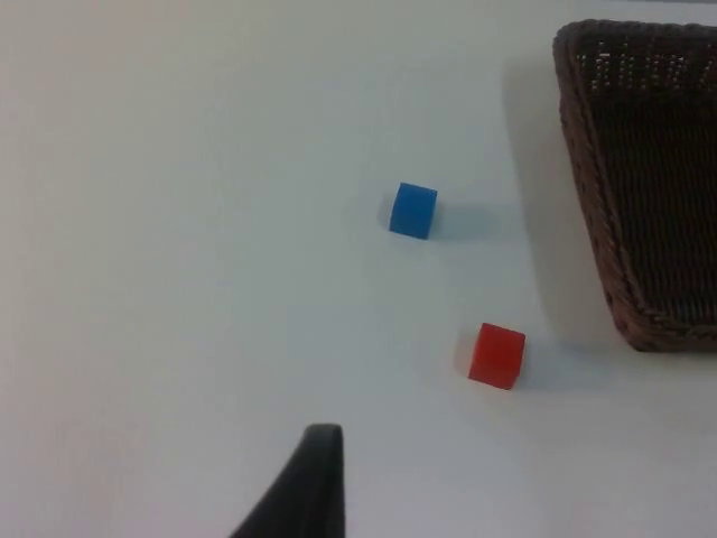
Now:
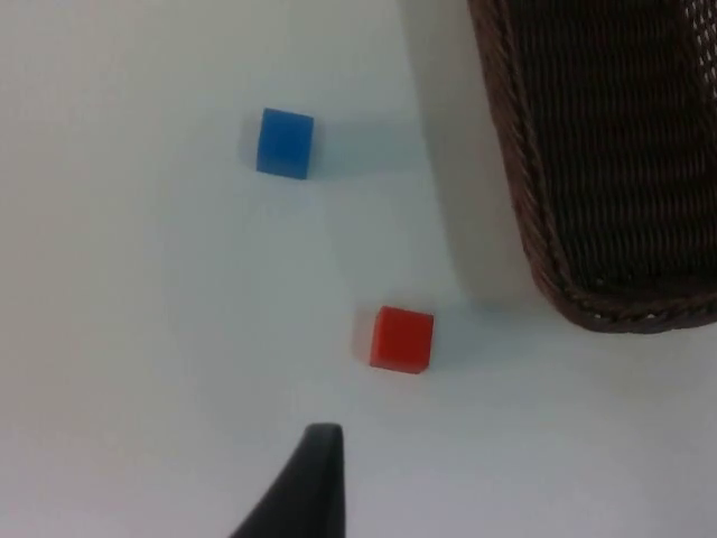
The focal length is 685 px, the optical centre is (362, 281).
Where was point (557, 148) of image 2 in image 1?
[636, 232]
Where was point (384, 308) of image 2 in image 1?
[484, 325]
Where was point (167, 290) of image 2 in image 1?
[313, 305]
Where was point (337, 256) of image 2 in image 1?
[447, 295]
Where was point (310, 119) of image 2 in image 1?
[435, 192]
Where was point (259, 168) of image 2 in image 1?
[391, 228]
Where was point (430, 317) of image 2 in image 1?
[522, 336]
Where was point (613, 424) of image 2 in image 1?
[690, 456]
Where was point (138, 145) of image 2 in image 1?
[304, 207]
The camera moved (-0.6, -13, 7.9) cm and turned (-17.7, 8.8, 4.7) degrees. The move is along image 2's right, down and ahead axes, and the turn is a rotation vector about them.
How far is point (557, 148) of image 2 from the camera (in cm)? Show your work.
In image 1: (636, 232)
Lens distortion: small
Corrected for the turn = (636, 232) rotated by (17.7, -8.8, -4.7) degrees = (522, -4)
Parallax in y = -4 - 148 = -152 px
Pixels from centre = -4 - 281 = -285 px
Depth = (focal length × move down - pixels from centre × move ahead) / parallax = (685 × (-13) - (-285) × 7.9) / (-152) = (-8905 - (-2251.5)) / (-152) = -6653.5 / (-152) = 43.8 cm
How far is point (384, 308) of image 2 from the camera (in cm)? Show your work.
In image 1: (484, 325)
Lens distortion: small
Corrected for the turn = (484, 325) rotated by (17.7, -8.8, -4.7) degrees = (373, 105)
Parallax in y = 105 - 308 = -203 px
Pixels from centre = 105 - 281 = -176 px
Depth = (focal length × move down - pixels from centre × move ahead) / parallax = (685 × (-13) - (-176) × 7.9) / (-203) = (-8905 - (-1390.4)) / (-203) = -7514.6 / (-203) = 37.0 cm
